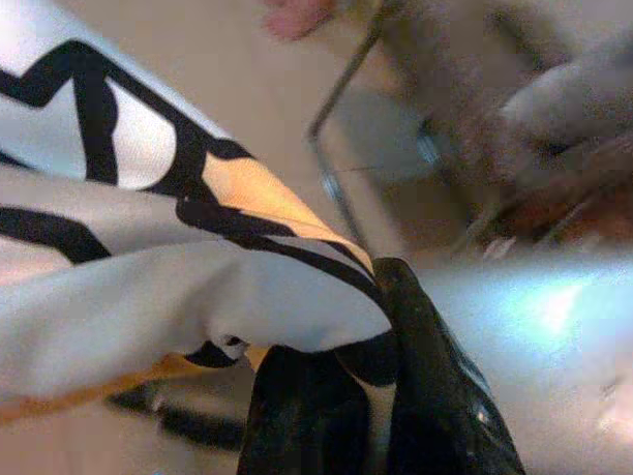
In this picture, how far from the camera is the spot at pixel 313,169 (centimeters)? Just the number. 86.2
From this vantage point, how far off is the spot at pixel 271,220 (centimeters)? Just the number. 7.2
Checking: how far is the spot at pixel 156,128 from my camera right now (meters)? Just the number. 0.073
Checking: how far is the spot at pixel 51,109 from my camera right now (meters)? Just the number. 0.069
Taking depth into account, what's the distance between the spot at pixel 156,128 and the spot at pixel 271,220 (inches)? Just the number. 1.0
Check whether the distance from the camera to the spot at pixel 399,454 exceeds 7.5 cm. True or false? False
